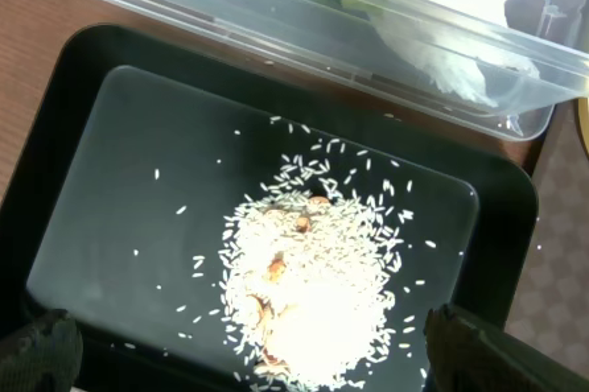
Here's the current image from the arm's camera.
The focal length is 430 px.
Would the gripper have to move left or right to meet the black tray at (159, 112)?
left
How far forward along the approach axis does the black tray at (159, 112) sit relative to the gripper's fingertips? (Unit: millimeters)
187
